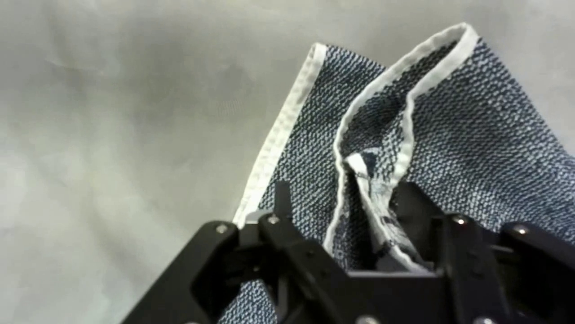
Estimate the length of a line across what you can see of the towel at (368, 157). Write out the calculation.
Physical span ~ 18.6 cm
Edge pixels: (250, 174), (551, 132)
Span in pixels = sqrt((551 - 250)**2 + (174 - 132)**2) = 304 px
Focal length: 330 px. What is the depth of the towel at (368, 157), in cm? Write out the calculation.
Depth = focal length * physical span / span in pixels = 330 * 18.6 / 304 = 20.2 cm
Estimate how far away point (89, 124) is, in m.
0.221
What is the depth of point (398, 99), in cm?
19.7
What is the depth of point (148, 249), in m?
0.231
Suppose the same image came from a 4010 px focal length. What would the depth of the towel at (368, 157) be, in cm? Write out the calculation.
Depth = focal length * physical span / span in pixels = 4010 * 18.6 / 304 = 245.3 cm
